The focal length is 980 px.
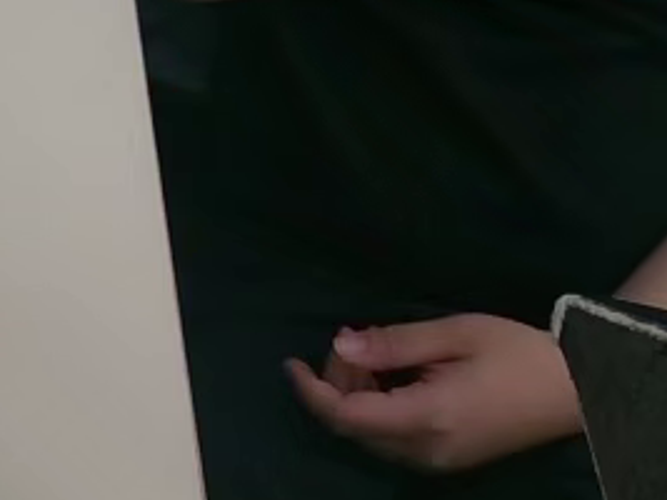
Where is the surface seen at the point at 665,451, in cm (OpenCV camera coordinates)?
(2.7, 1.7, 8.6)

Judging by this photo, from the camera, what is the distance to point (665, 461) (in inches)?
3.40

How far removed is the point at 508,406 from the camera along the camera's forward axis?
517 millimetres

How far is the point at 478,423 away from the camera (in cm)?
51.7

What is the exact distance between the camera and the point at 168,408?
155 mm

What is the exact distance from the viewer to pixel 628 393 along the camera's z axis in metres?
0.09

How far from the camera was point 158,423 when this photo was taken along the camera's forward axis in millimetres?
150

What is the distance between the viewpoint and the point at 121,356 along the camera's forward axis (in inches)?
6.03

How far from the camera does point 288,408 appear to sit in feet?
1.78

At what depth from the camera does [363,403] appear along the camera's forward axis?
529 mm
